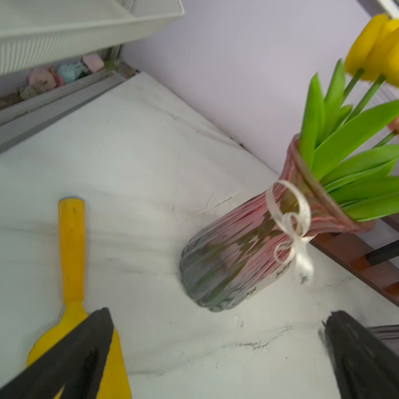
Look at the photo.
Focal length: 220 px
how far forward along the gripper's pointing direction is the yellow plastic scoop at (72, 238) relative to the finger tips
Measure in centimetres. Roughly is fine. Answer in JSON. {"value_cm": 12}
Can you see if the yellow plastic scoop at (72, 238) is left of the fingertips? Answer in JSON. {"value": true}
